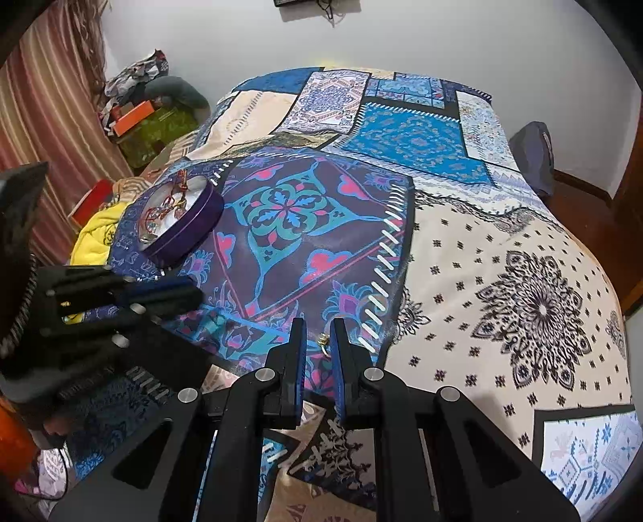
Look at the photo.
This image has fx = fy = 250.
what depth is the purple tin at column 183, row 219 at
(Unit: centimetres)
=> 20 cm
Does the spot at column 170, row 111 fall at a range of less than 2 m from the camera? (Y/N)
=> Y
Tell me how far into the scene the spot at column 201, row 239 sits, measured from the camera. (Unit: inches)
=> 9 in
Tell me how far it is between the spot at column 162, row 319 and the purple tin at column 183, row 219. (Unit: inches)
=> 4 in
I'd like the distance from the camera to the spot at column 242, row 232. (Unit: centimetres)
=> 21 cm
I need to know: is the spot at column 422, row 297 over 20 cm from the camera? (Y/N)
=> N
